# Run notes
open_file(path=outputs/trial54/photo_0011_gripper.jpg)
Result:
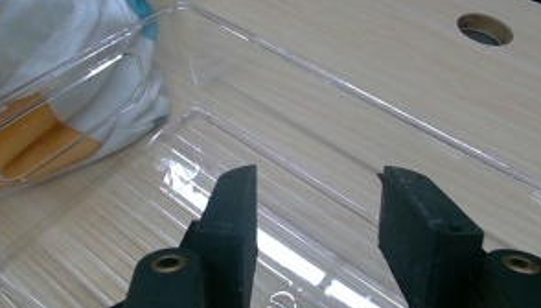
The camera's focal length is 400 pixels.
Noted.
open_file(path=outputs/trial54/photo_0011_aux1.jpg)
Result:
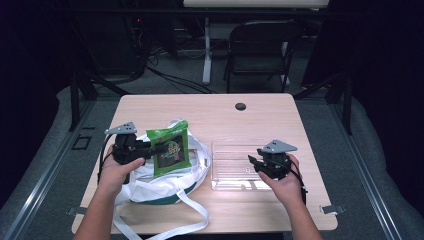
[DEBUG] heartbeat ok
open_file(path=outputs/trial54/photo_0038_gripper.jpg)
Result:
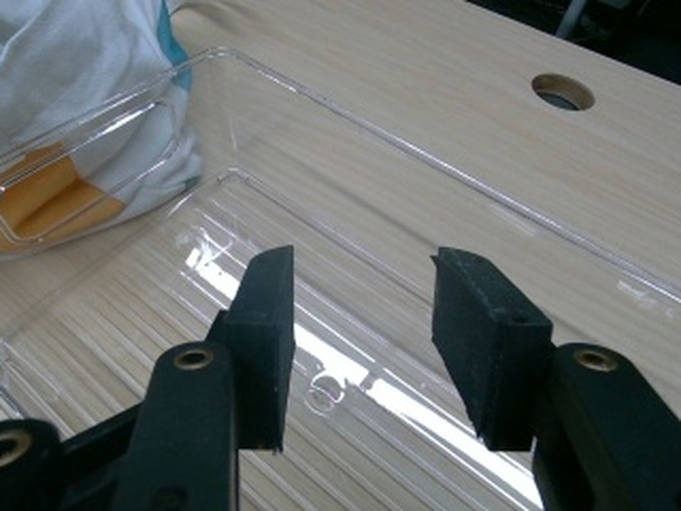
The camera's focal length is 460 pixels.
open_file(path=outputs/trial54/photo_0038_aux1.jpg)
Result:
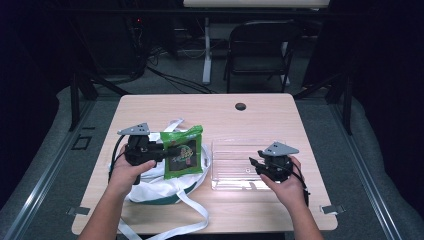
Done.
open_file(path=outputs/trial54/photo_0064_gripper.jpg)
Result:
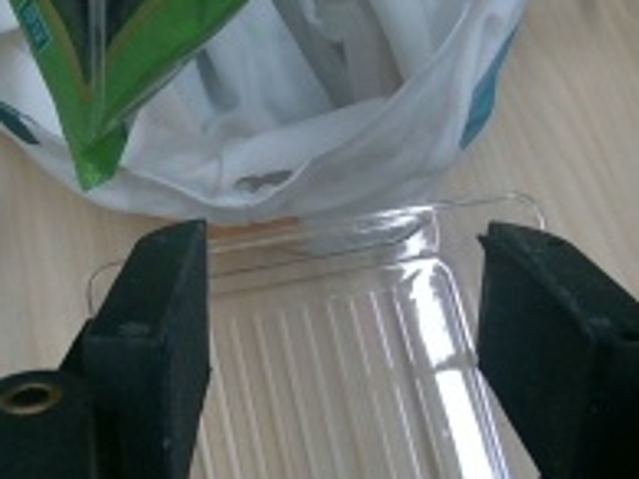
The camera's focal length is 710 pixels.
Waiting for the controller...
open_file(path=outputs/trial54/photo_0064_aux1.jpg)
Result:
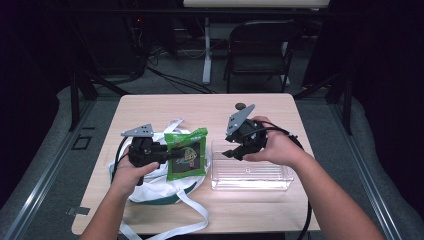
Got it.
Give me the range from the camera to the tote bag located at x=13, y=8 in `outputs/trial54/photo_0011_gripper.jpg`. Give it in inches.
roughly 6.5 inches
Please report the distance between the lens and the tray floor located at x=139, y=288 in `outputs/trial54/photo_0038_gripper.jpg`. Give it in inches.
roughly 8.7 inches
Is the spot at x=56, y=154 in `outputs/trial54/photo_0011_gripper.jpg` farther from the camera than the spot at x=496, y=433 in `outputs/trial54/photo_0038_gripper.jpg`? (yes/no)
yes
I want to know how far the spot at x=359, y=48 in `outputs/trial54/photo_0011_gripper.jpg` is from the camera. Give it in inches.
roughly 12.8 inches
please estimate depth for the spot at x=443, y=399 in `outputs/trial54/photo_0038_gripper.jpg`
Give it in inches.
roughly 8.1 inches
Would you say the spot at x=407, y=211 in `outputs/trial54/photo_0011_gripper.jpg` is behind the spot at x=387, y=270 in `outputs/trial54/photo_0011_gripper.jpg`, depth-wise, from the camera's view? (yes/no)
no
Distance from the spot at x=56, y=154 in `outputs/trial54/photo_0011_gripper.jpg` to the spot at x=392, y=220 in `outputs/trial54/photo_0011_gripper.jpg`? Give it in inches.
roughly 7.6 inches
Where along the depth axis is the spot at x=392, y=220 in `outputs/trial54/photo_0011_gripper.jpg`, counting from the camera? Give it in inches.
roughly 3.7 inches
